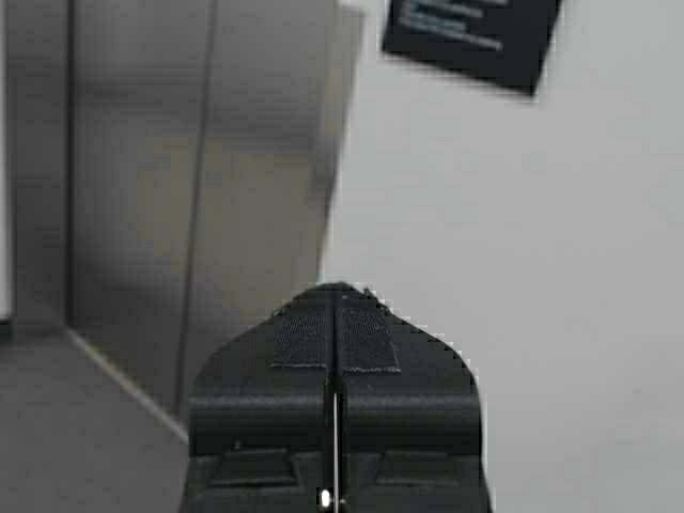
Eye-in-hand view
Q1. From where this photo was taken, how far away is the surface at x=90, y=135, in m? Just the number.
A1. 1.671

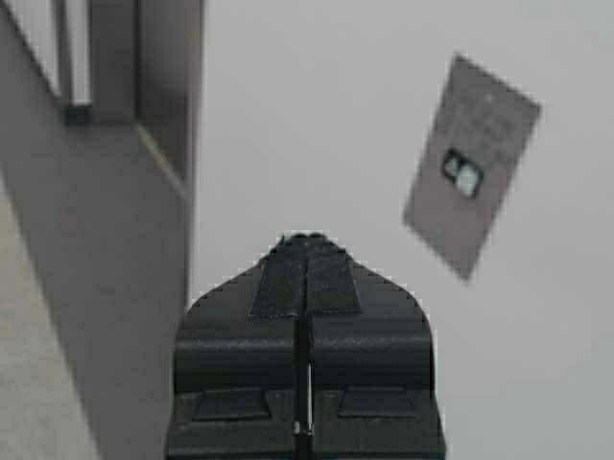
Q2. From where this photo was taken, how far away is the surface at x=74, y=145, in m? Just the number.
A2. 1.977

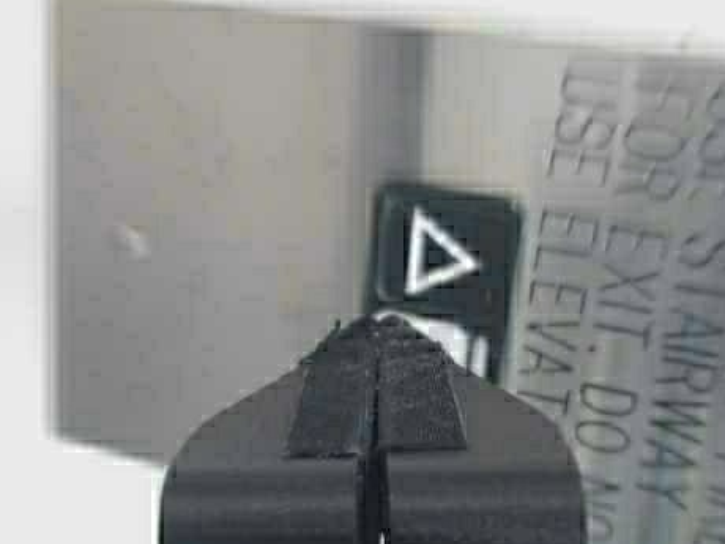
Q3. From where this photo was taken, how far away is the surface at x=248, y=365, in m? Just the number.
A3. 0.271

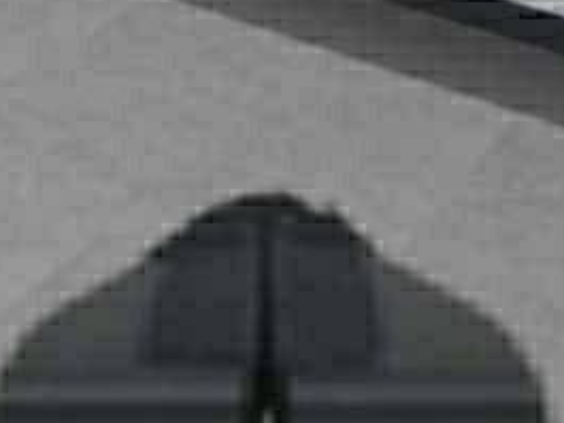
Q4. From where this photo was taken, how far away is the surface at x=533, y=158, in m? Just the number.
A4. 2.311

